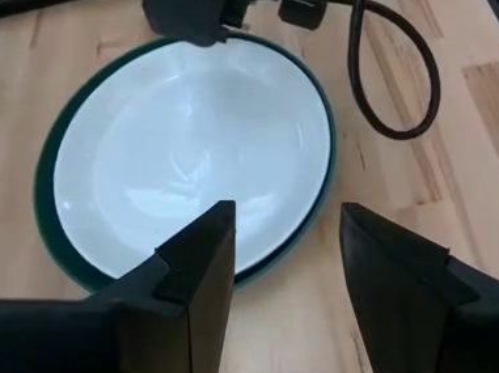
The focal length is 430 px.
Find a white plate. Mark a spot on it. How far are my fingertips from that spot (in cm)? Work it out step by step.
Where the fingertips would meet: at (290, 223), depth ≈ 11.0 cm
White plate: at (198, 131), depth ≈ 37.8 cm
Ahead = object depth − fingertip depth = 37.8 − 11.0 = 26.8 cm
Right of the fingertips ≈ -5.7 cm
Down from the fingertips ≈ -3.5 cm
Straight-line distance = √(ahead² + right² + down²) = √(26.8² + (-5.7)² + (-3.5)²) = 27.6 cm
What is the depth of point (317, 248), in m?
0.321
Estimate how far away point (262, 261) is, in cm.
29.8
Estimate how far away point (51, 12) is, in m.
0.526
